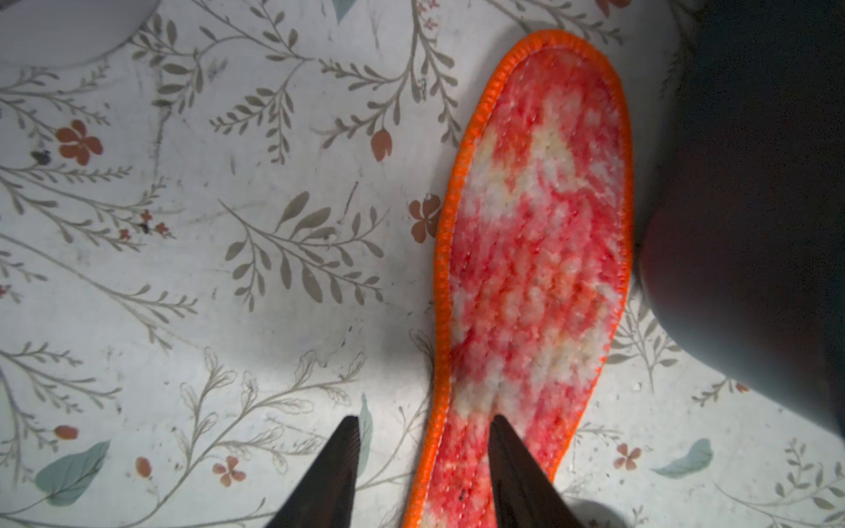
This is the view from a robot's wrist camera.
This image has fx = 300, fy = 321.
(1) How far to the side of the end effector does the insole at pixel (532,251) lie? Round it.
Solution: 4 cm right or so.
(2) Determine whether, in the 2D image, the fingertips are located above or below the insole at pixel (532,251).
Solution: The fingertips appear below the insole at pixel (532,251) in the 2D image.
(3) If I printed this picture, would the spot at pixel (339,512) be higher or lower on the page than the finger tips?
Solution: In the picture, the spot at pixel (339,512) appears lower than the finger tips.
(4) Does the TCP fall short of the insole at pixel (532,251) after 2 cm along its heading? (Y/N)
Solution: Y
